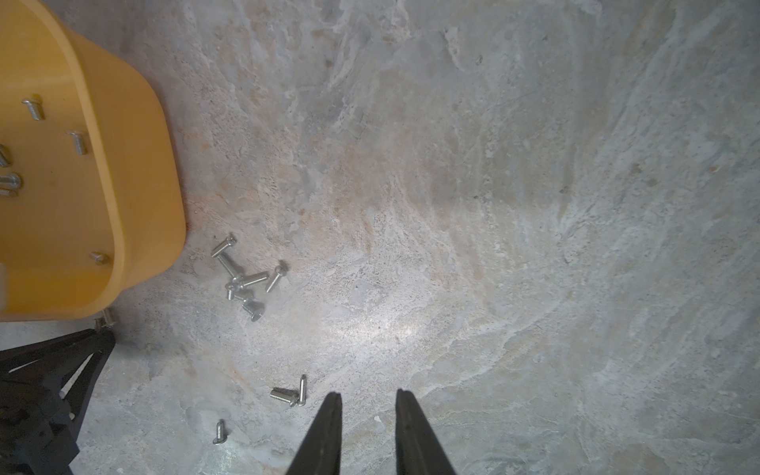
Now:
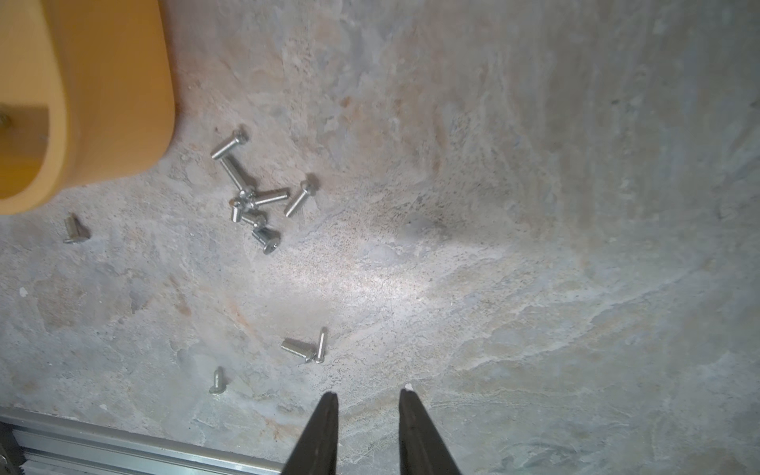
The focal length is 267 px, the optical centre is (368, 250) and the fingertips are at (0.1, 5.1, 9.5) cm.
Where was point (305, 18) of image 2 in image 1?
[271, 165]
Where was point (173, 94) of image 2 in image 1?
[184, 217]
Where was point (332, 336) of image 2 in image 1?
[310, 381]
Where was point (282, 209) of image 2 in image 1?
[264, 287]
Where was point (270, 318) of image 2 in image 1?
[260, 371]
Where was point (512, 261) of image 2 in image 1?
[435, 307]
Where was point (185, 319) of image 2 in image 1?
[192, 380]
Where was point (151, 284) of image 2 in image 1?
[165, 354]
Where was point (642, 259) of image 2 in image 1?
[525, 296]
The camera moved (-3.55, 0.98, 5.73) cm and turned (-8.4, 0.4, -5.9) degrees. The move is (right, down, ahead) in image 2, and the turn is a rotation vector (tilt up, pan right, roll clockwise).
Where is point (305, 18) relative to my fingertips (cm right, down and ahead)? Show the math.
Same point in image 1: (271, 165)
Lens distortion: small
With the camera's turn undone = (271, 165) rotated by (8.4, -0.4, 5.9) degrees = (275, 109)
Parallax in y = 109 - 18 = 91 px
Pixels from centre = 109 - 250 = -141 px
Depth = (focal length · move down - pixels from centre · move ahead) / parallax = (267 · 0.98 - (-141) · 5.73) / 91 = (261.66 - (-807.93)) / 91 = 1069.59 / 91 = 11.8 cm
Right of the camera ≈ -2.8 cm
Down from the camera ≈ -9.6 cm
From the fingertips = (right, down, depth) - fingertips = (-2.8, -9.6, 11.8) - (0.1, 5.1, 9.5) = (-2.9, -14.7, 2.3) cm
Would closing now pinch that exact spot? no
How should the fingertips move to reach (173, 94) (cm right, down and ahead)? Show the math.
Same point in image 1: (184, 217)
Lens distortion: small, but non-square pixels can throw off triangulation
Estimated depth ≈ 14.0 cm
Right of the camera ≈ -10.3 cm
Down from the camera ≈ -7.7 cm
From the fingertips = (right, down, depth) - fingertips = (-10.3, -7.7, 14.0) - (0.1, 5.1, 9.5) = (-10.4, -12.8, 4.5) cm
Would closing now pinch that exact spot? no
